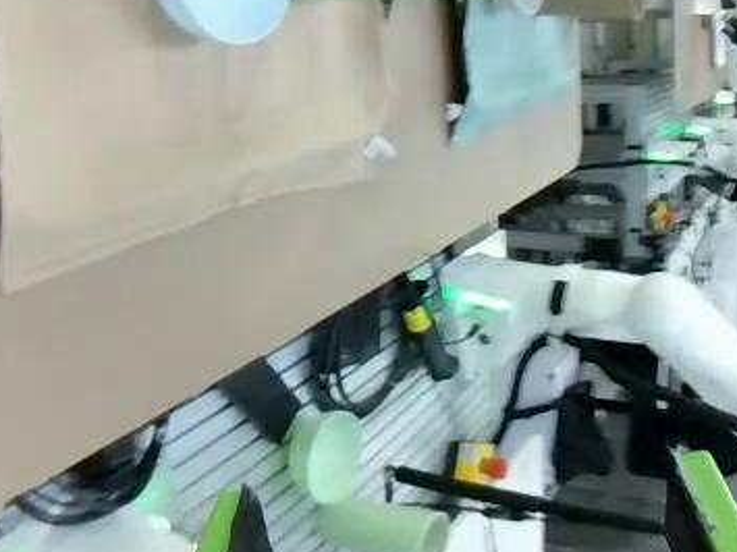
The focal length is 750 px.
What distance is pixel (40,185) from the camera at (millimeters)? Return JSON.
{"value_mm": 420}
Tell me the distance from the viewpoint to pixel (530,169). (in millimeters) Return JSON.
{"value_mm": 1090}
Any idea how far pixel (11,470) is from pixel (497,73) (millimeters)? Return JSON.
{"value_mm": 725}
Check the photo: how much farther is pixel (536,274) than pixel (451,69) (millimeters)? Return JSON.
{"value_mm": 272}
